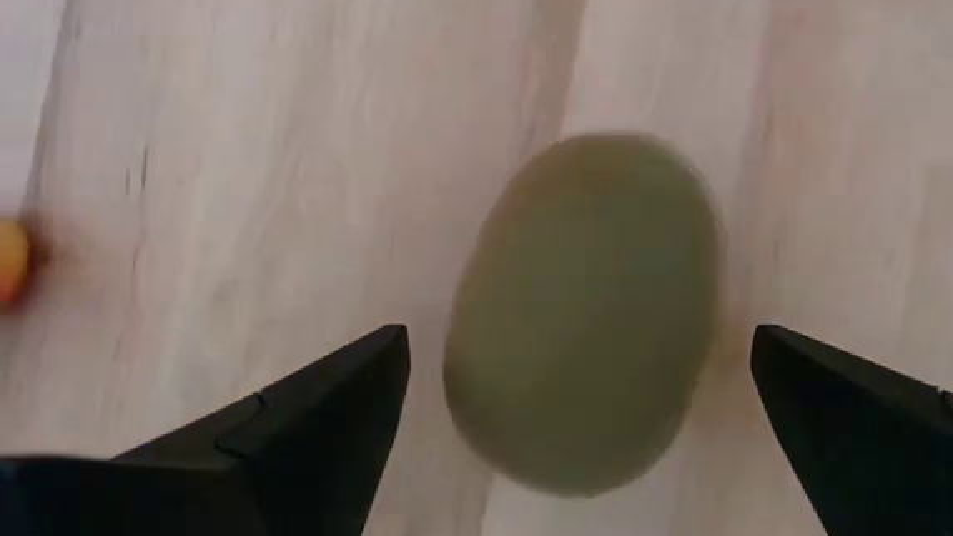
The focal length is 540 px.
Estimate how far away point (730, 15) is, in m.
0.14
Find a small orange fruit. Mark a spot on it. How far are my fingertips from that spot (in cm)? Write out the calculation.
Where the fingertips would meet: at (586, 353), depth ≈ 11.0 cm
Small orange fruit: at (12, 235), depth ≈ 13.0 cm
Ahead = object depth − fingertip depth = 13.0 − 11.0 = 2.0 cm
Right of the fingertips ≈ -13.8 cm
Down from the fingertips ≈ -2.5 cm
Distance = √(ahead² + right² + down²) = √(2.0² + (-13.8)² + (-2.5)²) = 14.2 cm
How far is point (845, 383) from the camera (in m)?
0.08
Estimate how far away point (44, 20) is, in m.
0.14
